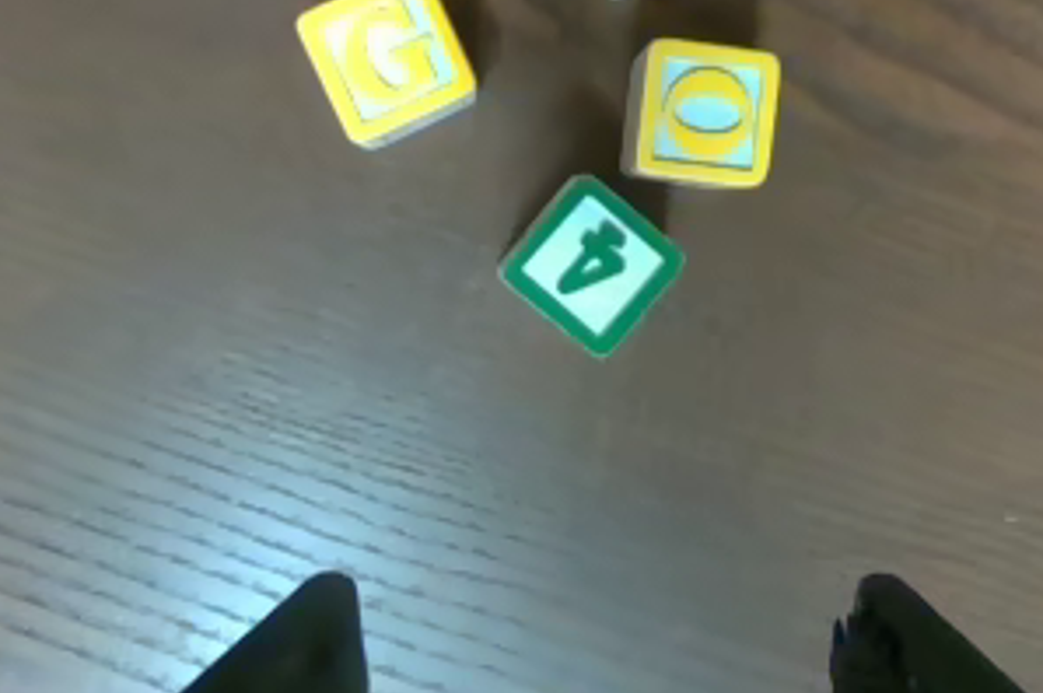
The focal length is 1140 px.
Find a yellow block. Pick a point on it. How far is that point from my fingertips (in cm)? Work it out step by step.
Where the fingertips would meet: pixel (580, 642), depth ≈ 9.5 cm
Yellow block: pixel (386, 50), depth ≈ 24.3 cm
Forward = object depth − fingertip depth = 24.3 − 9.5 = 14.8 cm
Right of the fingertips ≈ -4.3 cm
Down from the fingertips ≈ -7.4 cm
Total distance = √(forward² + right² + down²) = √(14.8² + (-4.3)² + (-7.4)²) = 17.1 cm
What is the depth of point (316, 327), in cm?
27.3
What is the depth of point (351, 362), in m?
0.274
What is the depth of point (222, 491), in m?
0.271
